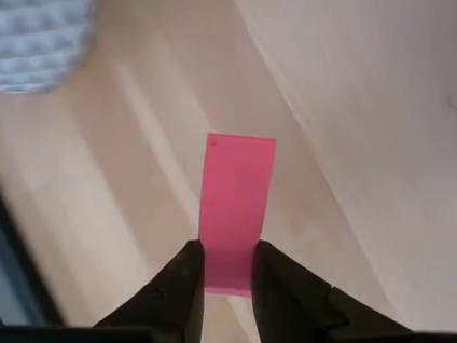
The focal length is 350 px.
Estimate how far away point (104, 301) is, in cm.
26.0
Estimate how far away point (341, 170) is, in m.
0.197
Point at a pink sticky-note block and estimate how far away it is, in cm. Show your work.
Pixel: (238, 162)
Endpoints: (222, 292), (242, 136)
Apparent span = sqrt((242 - 222)^2 + (292 - 136)^2) = 157 px
True span: about 4.4 cm
Depth = focal length * true span / apparent span = 350 * 4.4 / 157 = 9.8 cm
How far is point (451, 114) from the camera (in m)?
0.177
